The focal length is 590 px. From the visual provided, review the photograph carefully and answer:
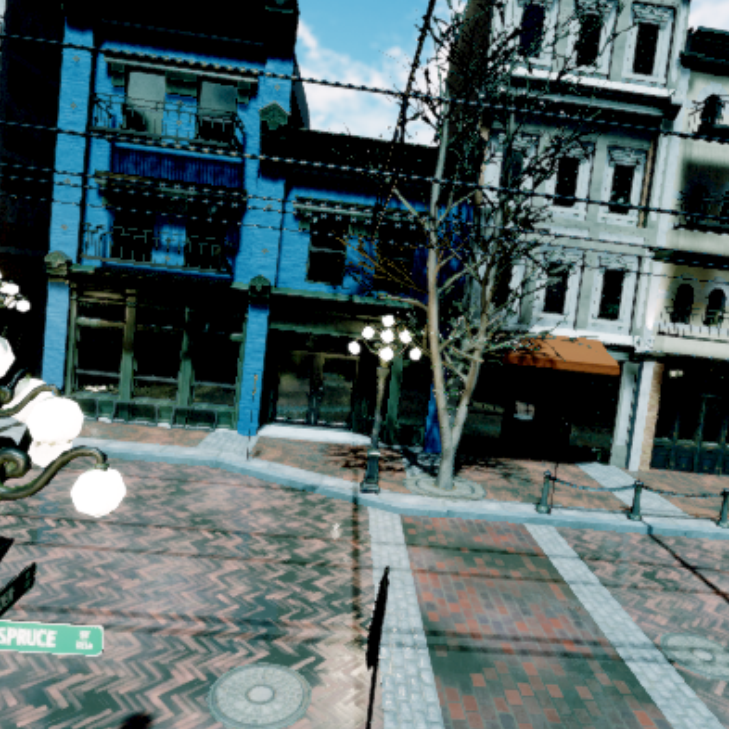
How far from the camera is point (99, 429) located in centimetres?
1535

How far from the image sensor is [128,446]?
1411cm

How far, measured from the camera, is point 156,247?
565 inches

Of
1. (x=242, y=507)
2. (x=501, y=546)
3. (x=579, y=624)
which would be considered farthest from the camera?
(x=242, y=507)

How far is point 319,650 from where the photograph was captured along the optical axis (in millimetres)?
7246

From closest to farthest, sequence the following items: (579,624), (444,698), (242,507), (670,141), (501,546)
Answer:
1. (444,698)
2. (579,624)
3. (501,546)
4. (242,507)
5. (670,141)

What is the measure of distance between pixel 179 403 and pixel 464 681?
37.2 ft

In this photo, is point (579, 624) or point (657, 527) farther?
point (657, 527)

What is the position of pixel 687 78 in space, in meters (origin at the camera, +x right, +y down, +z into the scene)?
(8.89, -7.86, 15.47)

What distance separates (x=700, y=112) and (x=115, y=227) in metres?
15.8

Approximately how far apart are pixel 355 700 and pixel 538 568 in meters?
4.63

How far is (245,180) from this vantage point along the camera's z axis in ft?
51.0

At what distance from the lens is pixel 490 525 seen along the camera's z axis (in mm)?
11637

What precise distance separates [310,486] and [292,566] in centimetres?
340

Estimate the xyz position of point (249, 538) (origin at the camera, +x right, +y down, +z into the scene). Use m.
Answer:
(-1.87, 2.87, 10.11)

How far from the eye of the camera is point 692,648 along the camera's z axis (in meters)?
7.91

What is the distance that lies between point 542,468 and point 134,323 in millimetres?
11413

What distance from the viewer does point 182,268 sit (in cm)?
1442

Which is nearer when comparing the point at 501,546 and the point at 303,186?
the point at 501,546

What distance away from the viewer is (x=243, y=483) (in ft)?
41.9

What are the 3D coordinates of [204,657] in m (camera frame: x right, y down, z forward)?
(-1.77, 3.28, 6.94)

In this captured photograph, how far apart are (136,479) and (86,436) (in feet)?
9.97

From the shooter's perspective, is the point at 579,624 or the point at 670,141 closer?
the point at 579,624
